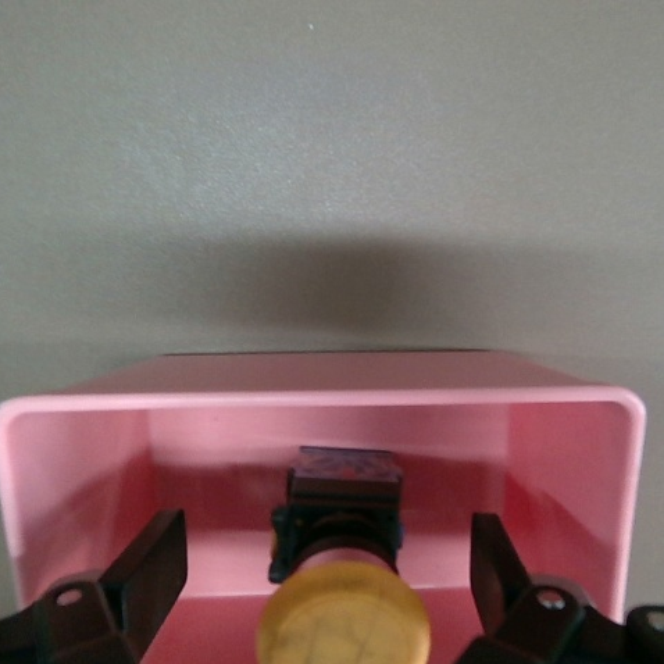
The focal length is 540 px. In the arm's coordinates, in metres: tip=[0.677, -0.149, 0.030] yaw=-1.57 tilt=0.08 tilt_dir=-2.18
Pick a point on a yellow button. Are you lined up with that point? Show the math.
Yellow button: pixel (339, 614)
Where the gripper would land: (333, 531)
Gap right in the image ≈ 0.001 m
Gap up in the image ≈ 0.007 m, ignoring height (the point only appears below the landing spot because of the viewpoint)
Image right, in the arm's axes = (cos(yaw), sin(yaw)) = (cos(-1.57), sin(-1.57)) = (0.001, -1.000)
Image up, in the arm's axes = (-sin(yaw), cos(yaw)) = (1.000, 0.001)
Move = gap right × image right + gap up × image up = 0.001 × (0.001, -1.000) + 0.007 × (1.000, 0.001) = (0.007, -0.001) m
Goal = tip + move = (0.677, -0.149) + (0.007, -0.001) = (0.684, -0.150) m
Length of the move = √(0.007² + (-0.001)²) = 0.007 m
Lined up (within 0.02 m)? 0.007 < 0.02, so yes
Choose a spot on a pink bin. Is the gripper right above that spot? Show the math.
Pink bin: pixel (491, 431)
Where the gripper would land: (333, 531)
Gap right in the image ≈ 0.058 m
Gap up in the image ≈ 0.019 m
Image right, in the arm's axes = (cos(yaw), sin(yaw)) = (cos(-1.57), sin(-1.57)) = (0.001, -1.000)
Image up, in the arm's axes = (-sin(yaw), cos(yaw)) = (1.000, 0.001)
Move = gap right × image right + gap up × image up = 0.058 × (0.001, -1.000) + 0.019 × (1.000, 0.001) = (0.019, -0.058) m
Goal = tip + move = (0.677, -0.149) + (0.019, -0.058) = (0.696, -0.207) m
Length of the move = √(0.019² + (-0.058)²) = 0.061 m
Lined up (within 0.02 m)? 0.061 ≥ 0.02, so no
